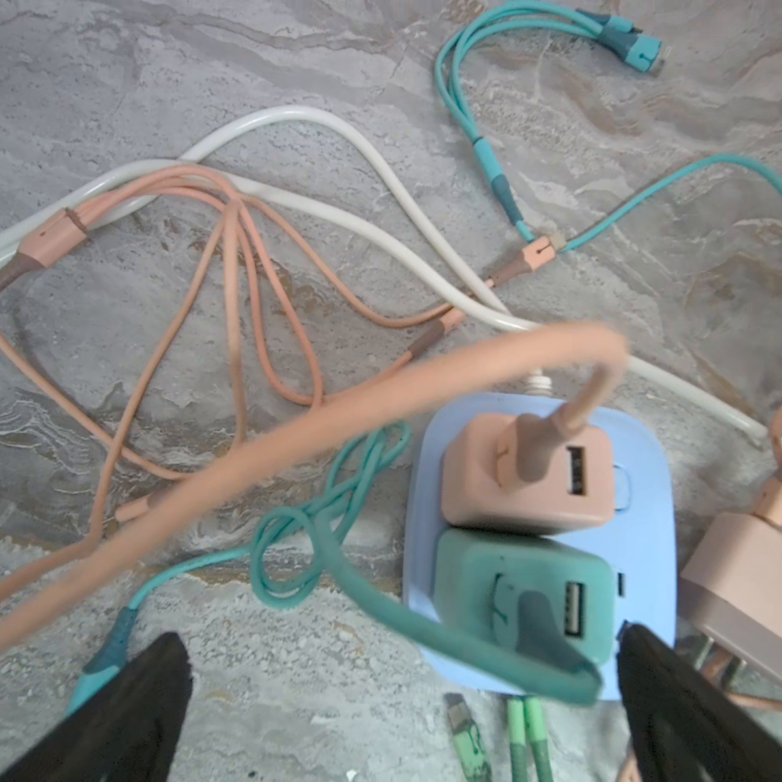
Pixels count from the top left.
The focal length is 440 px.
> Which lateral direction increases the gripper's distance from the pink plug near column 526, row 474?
left
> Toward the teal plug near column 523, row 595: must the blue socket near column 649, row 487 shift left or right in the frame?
left
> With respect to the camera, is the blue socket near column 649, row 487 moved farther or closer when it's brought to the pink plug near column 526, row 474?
closer
